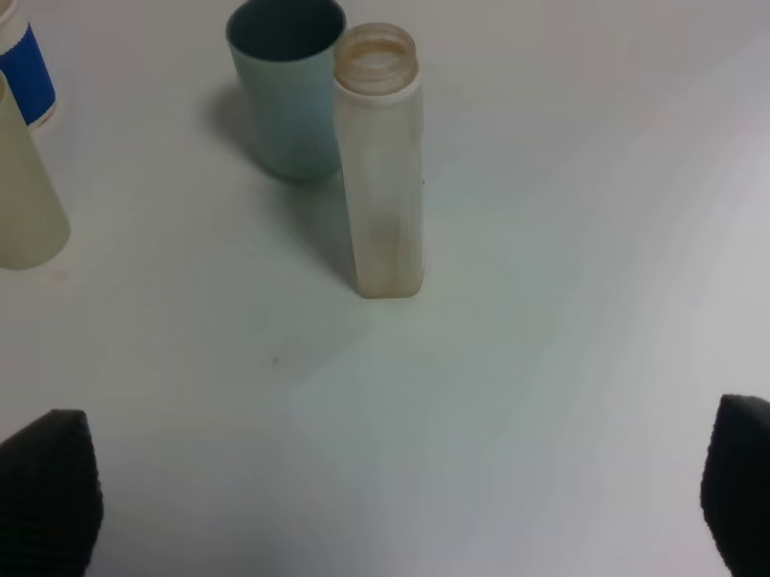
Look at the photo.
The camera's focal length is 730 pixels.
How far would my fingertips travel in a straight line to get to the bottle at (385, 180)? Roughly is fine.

23 cm.

